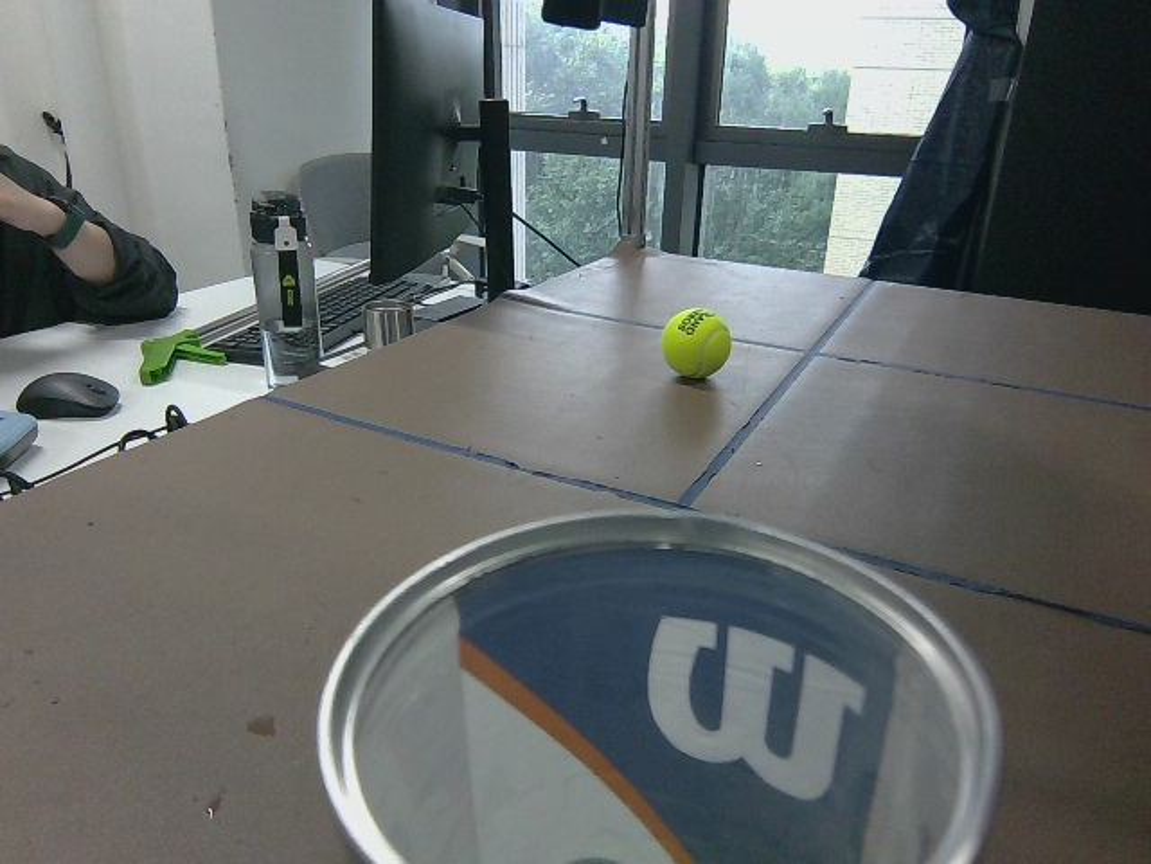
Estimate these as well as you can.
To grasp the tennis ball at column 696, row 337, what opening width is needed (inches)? Around 2.5 inches
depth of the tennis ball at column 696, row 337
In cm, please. Around 78.2 centimeters
